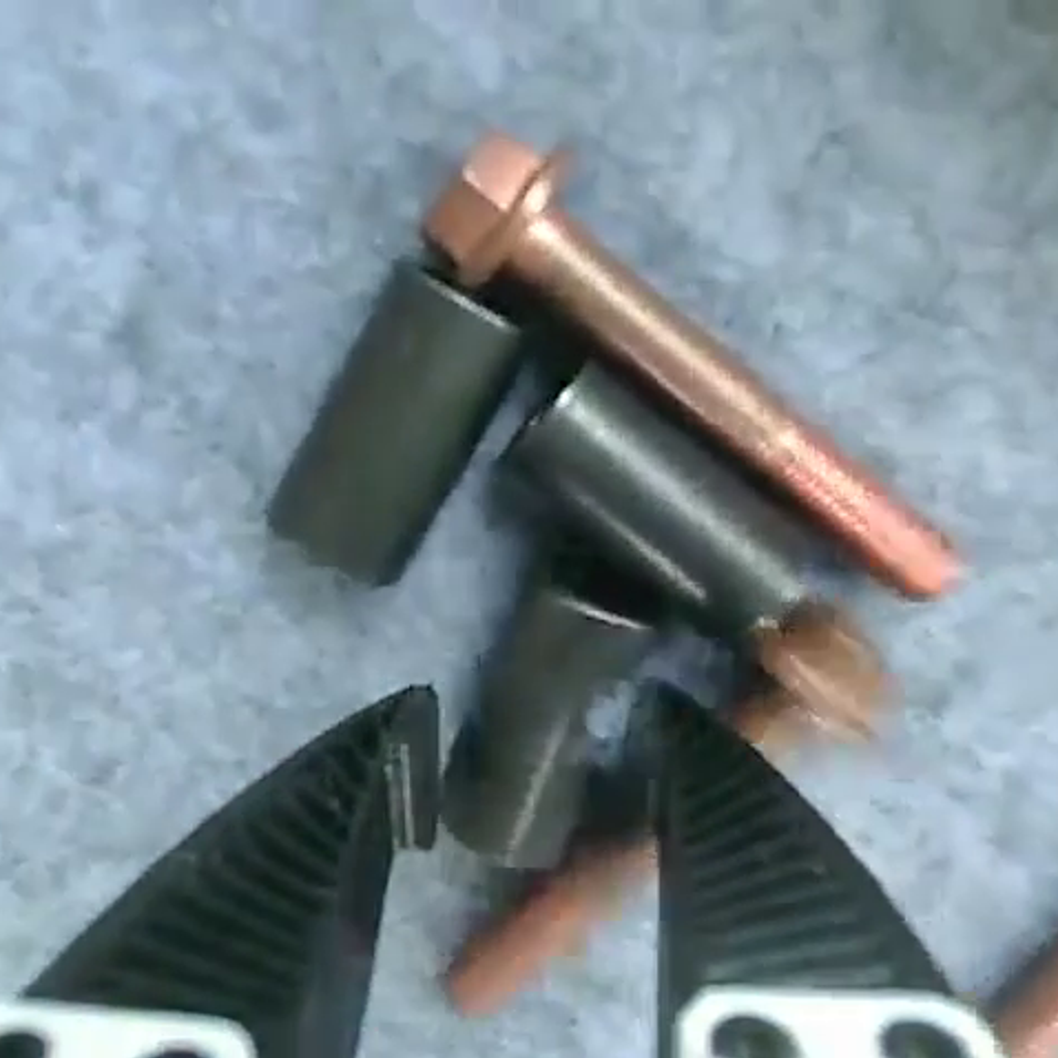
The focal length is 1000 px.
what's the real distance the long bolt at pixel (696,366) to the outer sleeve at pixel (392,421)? 34 mm
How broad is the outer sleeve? 17 mm
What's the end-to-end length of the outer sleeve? 34 mm
